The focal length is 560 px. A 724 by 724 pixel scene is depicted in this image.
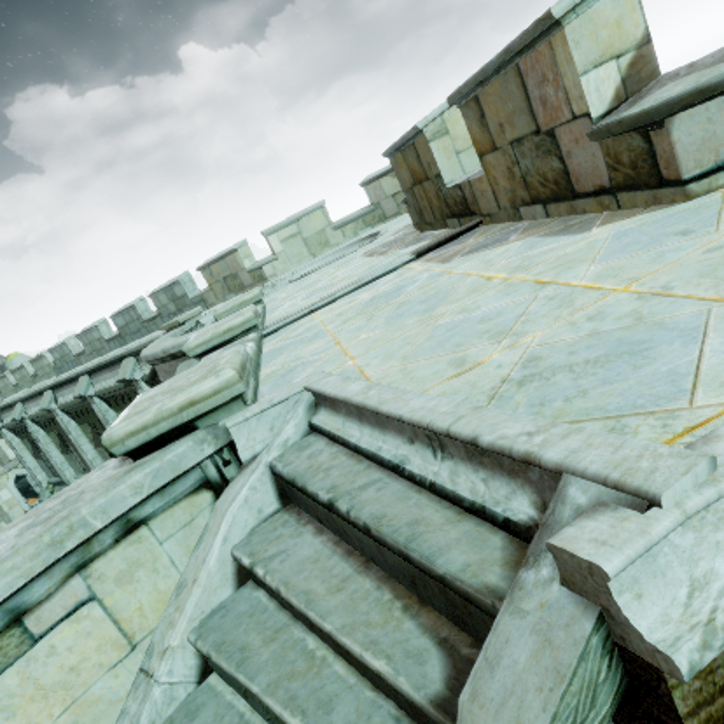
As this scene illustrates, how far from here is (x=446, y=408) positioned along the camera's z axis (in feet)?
6.87

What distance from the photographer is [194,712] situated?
281 centimetres

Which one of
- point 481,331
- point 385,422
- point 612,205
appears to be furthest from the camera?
point 612,205

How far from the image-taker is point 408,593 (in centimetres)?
212

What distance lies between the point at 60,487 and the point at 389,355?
29.9m

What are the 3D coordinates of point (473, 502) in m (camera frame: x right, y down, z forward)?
(0.36, 0.46, 1.80)

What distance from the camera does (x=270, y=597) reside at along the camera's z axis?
2.95 meters

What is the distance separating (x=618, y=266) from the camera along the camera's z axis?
3.08m

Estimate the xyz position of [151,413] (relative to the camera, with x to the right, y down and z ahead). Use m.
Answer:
(-1.27, 0.32, 3.33)

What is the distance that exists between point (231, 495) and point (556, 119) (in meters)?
3.77

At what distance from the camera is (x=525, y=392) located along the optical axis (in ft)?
7.08

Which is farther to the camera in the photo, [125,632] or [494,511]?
[125,632]

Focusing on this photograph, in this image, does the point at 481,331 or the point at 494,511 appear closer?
the point at 494,511

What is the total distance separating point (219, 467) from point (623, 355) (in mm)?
2436

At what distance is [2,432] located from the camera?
27713 mm

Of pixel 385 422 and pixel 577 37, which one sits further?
pixel 577 37

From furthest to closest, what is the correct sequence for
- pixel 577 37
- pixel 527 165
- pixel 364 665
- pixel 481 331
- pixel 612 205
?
1. pixel 527 165
2. pixel 612 205
3. pixel 577 37
4. pixel 481 331
5. pixel 364 665

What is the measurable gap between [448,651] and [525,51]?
444cm

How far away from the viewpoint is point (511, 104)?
5.09 metres

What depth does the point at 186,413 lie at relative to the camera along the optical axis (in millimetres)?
3346

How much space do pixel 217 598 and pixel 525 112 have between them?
4.51 metres

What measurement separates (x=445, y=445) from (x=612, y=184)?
316 cm

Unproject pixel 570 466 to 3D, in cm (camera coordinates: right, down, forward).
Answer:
(53, 27, 141)
